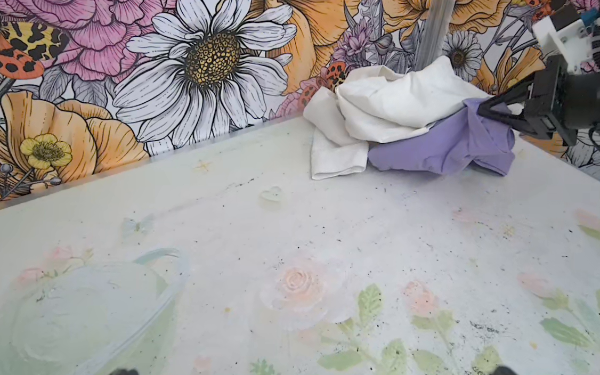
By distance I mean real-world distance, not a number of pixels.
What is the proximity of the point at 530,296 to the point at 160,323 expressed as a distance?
446 millimetres

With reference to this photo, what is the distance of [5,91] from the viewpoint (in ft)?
1.622

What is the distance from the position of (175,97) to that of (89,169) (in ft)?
0.586

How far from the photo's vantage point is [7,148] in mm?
531

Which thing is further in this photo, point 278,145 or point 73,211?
point 278,145

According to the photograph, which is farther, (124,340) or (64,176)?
(64,176)

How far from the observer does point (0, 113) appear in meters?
0.505

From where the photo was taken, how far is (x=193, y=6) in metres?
0.564

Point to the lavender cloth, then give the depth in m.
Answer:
[439,151], 0.546 m

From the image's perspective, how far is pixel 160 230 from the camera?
50.4 centimetres

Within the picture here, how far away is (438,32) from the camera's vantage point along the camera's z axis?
879mm

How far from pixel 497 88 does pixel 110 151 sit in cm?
81.2

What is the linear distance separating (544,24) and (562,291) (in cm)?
31.3

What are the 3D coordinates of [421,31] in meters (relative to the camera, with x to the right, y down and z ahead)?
(0.303, -0.362, 0.881)

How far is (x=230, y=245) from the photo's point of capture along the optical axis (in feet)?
1.602

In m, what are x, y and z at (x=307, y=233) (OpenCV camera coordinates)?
(0.011, 0.060, 0.507)

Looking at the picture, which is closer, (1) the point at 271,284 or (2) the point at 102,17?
(1) the point at 271,284

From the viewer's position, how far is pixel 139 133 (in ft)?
2.046
